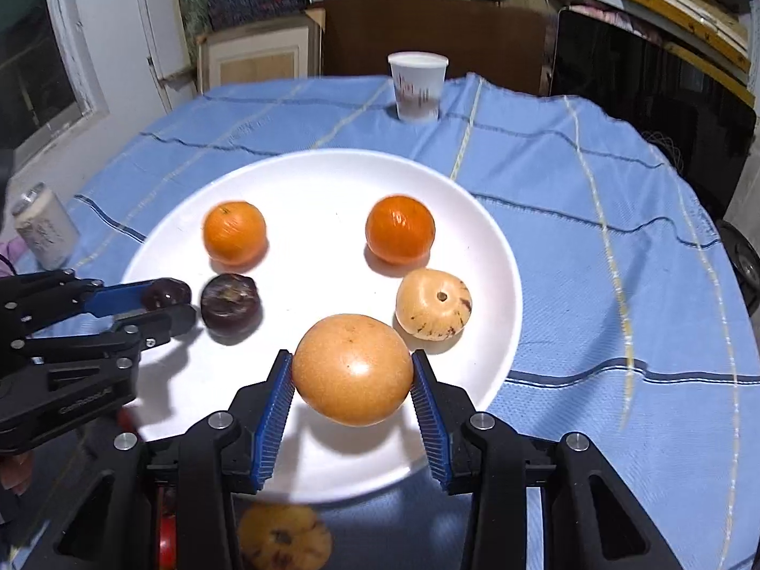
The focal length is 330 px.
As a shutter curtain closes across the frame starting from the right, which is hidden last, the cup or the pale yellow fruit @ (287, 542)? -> the pale yellow fruit
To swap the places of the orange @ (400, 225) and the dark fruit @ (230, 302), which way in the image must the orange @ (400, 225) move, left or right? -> left
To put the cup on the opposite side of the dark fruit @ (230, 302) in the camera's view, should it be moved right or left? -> left
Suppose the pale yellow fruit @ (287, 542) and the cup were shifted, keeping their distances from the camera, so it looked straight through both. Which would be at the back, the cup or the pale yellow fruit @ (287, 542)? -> the cup
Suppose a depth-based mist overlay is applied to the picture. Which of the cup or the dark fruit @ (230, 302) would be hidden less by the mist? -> the dark fruit
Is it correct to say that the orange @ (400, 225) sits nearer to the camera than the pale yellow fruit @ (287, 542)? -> no
